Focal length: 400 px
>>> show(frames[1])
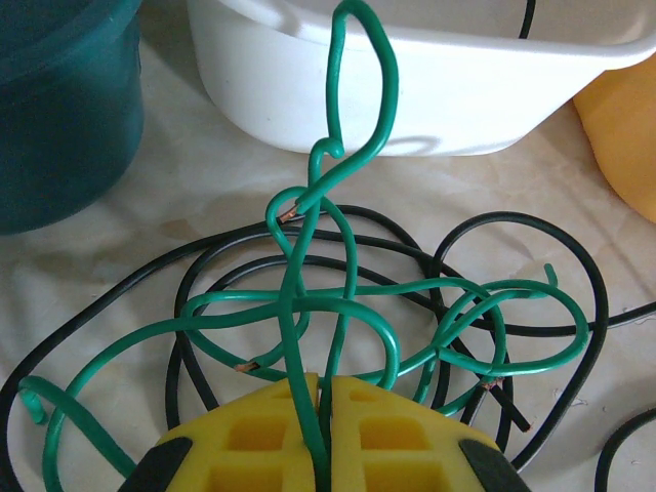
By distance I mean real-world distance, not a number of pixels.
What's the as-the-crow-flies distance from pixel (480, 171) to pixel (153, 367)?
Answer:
5.6 inches
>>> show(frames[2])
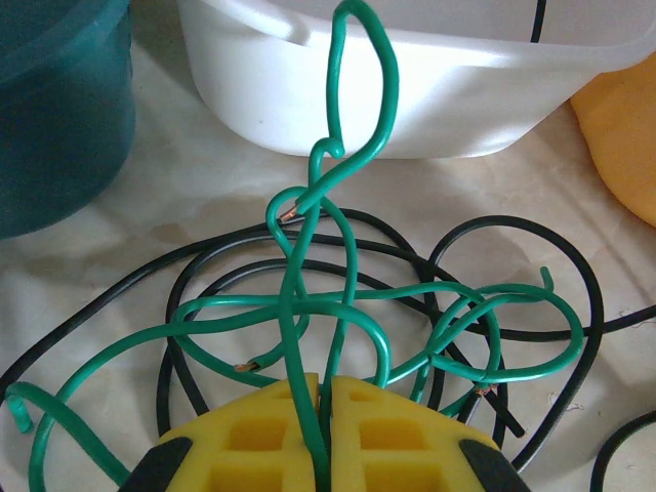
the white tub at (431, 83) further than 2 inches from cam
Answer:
yep
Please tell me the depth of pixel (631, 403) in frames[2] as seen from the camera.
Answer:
5.5 inches
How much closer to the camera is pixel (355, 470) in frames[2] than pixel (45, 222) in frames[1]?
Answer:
2.3 inches
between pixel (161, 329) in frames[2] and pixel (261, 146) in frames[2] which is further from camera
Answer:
pixel (261, 146) in frames[2]
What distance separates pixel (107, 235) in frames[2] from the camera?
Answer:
5.0 inches
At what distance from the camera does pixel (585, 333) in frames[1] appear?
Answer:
5.0 inches
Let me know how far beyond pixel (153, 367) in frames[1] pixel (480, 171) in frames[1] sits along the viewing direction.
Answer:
2.2 inches
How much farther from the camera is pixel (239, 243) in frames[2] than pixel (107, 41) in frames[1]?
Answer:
2.1 inches
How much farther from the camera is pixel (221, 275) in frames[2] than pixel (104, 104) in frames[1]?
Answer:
1.3 inches
